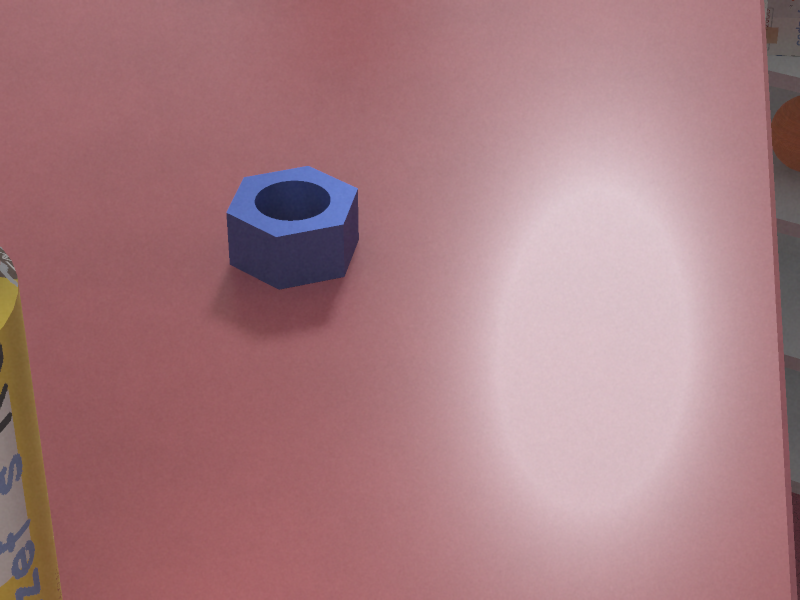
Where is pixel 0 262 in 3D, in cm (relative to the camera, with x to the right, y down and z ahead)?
(-8.3, -0.8, 40.8)

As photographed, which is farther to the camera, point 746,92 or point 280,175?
point 746,92

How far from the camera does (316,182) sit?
64.4cm

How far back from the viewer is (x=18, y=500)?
0.416m

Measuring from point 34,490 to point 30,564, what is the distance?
0.017m

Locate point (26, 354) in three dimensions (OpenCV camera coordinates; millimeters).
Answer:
(-79, 11, 413)

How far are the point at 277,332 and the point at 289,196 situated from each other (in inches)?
2.32

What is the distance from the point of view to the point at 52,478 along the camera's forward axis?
1.812 feet

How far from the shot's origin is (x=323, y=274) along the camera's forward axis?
631 millimetres

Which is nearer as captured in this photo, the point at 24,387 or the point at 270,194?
the point at 24,387

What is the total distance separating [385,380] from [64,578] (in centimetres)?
12.1

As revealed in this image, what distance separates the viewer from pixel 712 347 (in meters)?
0.602

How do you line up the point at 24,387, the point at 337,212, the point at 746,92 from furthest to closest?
1. the point at 746,92
2. the point at 337,212
3. the point at 24,387

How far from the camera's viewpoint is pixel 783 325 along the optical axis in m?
1.889

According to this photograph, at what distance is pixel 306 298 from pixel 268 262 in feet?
0.055

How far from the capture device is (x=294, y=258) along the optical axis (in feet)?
2.047

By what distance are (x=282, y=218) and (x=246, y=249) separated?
27mm

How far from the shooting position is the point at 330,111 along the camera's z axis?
2.377 ft

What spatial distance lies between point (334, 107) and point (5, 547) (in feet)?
1.116

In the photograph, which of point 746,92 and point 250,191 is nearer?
point 250,191

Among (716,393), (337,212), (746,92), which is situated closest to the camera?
(716,393)

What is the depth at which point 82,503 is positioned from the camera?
544mm

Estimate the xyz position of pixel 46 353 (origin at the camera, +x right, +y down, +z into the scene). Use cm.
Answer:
(-10.8, 1.6, 60.1)
